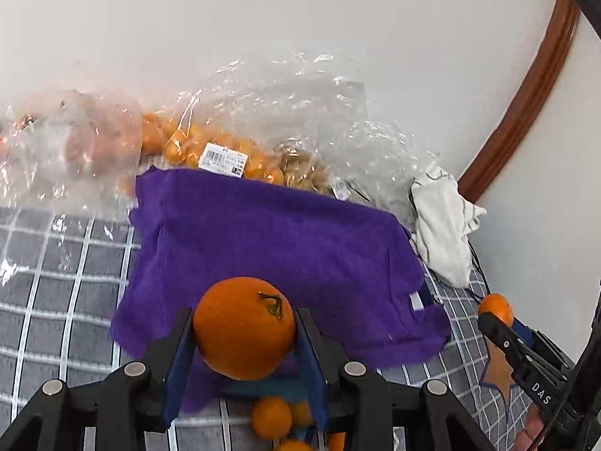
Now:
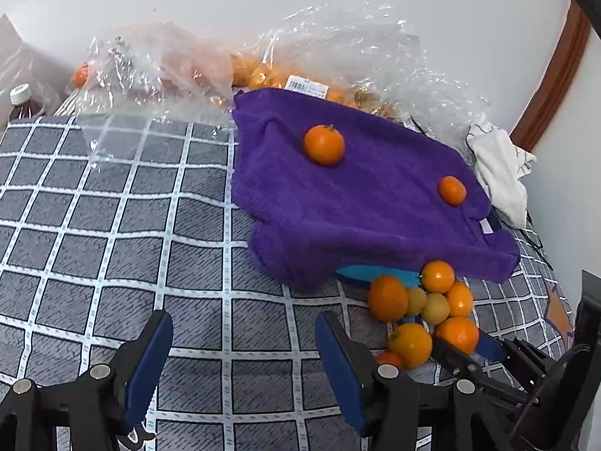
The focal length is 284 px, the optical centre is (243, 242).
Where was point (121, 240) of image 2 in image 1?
[27, 361]
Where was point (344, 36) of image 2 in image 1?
[275, 91]
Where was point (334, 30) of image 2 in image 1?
[263, 84]
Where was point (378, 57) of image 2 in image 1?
[312, 112]
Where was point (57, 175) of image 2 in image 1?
out of view
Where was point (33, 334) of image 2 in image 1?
out of view
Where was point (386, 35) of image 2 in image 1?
[323, 88]
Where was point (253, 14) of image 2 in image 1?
[175, 69]
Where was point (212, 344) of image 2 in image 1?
out of view
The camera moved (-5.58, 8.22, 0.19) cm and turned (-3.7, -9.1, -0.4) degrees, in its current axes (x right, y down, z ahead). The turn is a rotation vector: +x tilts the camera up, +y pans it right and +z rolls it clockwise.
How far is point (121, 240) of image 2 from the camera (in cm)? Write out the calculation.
Match in image 1: (27, 361)
Lens distortion: too large to triangulate
Depth ≈ 18.8 cm
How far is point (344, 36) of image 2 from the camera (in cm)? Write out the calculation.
Match in image 1: (275, 91)
Lens distortion: too large to triangulate
Depth ≈ 33.5 cm
